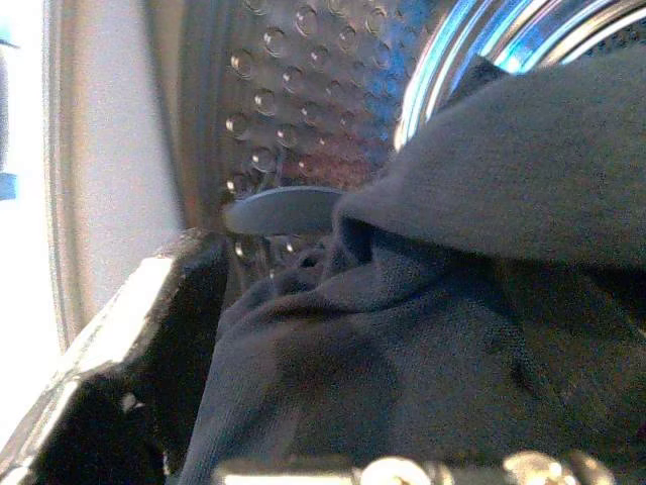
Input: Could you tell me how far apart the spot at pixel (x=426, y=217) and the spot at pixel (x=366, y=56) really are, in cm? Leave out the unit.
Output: 40.8
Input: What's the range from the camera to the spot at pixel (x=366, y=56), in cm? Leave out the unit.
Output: 43.8
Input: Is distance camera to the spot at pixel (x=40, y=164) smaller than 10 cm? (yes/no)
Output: No.
